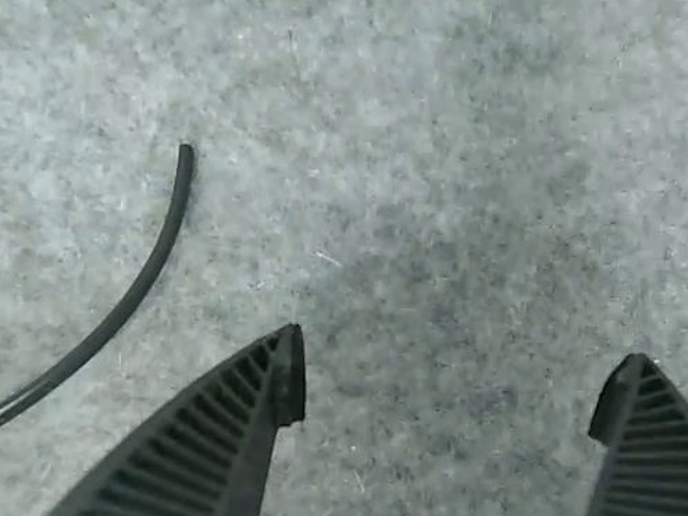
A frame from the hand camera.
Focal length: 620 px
pixel (234, 367) / the black lead at pixel (184, 156) distance:
7.2 centimetres.
camera-to-black lead at pixel (184, 156) distance:
16.3 centimetres.
depth reading for pixel (132, 195):
16.2 centimetres.
range to pixel (687, 9):
17.8 centimetres.
pixel (342, 370) camera distance:
15.8 centimetres.
pixel (324, 3) distance from viewpoint:
17.2 centimetres.
lens-to-pixel (168, 408) distance:
9.9 centimetres.
